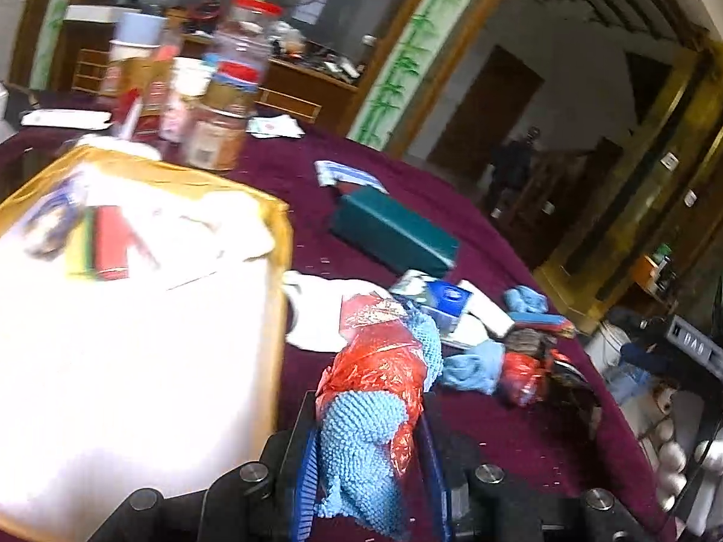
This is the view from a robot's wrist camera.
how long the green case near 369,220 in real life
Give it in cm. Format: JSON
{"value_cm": 14.4}
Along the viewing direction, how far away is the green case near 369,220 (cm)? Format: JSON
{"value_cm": 40.2}
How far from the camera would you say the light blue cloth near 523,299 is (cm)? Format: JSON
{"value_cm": 49.3}
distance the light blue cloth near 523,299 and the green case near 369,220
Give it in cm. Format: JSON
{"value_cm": 25.2}
